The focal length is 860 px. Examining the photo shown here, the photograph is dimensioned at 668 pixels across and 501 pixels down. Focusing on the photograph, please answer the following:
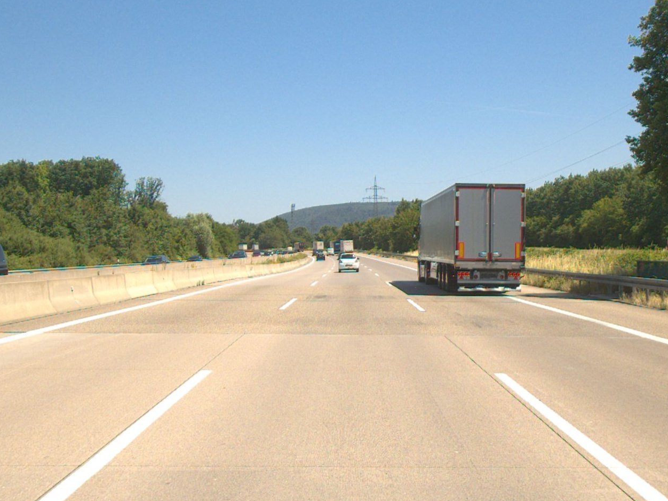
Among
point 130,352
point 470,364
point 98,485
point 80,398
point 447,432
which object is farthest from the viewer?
point 130,352

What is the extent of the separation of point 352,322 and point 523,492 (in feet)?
44.2

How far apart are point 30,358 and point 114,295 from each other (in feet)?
45.6

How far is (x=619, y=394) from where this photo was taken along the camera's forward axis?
9.33 m

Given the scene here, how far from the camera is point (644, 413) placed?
814 centimetres

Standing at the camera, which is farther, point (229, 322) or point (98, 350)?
point (229, 322)

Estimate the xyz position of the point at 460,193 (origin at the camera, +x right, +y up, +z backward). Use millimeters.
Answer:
(4464, 1892, -30096)

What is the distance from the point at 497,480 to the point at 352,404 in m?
3.14

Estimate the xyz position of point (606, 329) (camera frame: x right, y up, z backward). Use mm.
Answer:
(5560, -1548, -17377)

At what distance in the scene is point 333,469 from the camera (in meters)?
6.10

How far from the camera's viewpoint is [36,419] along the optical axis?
7.99 m

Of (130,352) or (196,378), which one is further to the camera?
(130,352)

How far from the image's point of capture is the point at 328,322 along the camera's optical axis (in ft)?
61.8

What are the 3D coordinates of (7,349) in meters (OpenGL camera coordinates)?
(-5.08, -1.47, -13.70)

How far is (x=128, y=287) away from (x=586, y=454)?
23.3 metres

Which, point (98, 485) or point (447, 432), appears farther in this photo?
point (447, 432)

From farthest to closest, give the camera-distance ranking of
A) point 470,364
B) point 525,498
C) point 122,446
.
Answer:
point 470,364 → point 122,446 → point 525,498

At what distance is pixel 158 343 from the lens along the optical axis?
47.3 ft

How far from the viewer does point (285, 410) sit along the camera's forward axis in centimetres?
844

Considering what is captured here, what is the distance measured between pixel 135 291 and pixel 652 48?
20.4 m

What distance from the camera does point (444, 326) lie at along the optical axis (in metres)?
17.8

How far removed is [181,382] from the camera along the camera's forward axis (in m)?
10.3

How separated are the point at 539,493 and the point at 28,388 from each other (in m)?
6.41
